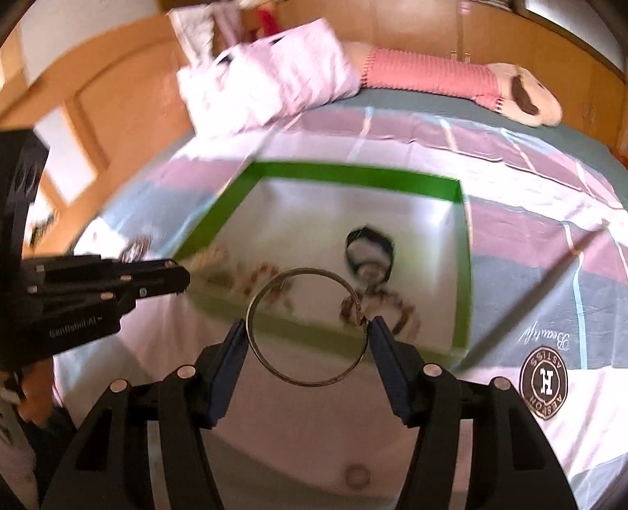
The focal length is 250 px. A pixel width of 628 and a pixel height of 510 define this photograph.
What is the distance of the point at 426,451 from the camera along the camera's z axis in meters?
0.041

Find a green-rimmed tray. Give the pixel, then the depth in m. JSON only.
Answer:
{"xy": [356, 178], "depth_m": 0.302}

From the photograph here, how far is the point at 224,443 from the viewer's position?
0.558ft

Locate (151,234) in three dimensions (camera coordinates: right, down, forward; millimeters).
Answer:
(-289, -37, 382)

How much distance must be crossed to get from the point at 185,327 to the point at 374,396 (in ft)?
0.704

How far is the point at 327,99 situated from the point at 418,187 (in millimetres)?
548

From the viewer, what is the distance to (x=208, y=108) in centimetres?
57.0

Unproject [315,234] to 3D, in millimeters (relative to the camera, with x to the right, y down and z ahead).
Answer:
(2, -26, 320)

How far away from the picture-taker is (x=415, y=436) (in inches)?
6.17

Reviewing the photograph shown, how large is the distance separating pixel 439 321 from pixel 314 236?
179mm

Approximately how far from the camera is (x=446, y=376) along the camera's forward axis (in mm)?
67

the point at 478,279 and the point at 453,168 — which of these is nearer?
the point at 478,279

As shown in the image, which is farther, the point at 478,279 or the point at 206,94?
the point at 206,94

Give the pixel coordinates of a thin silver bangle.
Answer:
(307, 383)

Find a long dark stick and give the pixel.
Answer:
(560,270)

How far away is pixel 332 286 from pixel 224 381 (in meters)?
0.198

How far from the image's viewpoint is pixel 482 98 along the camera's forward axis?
2.027 ft

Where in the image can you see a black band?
(370, 241)

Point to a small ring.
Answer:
[358, 477]

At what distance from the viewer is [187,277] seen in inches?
6.13

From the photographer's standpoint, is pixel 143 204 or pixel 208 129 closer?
pixel 143 204

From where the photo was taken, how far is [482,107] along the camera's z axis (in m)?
0.633
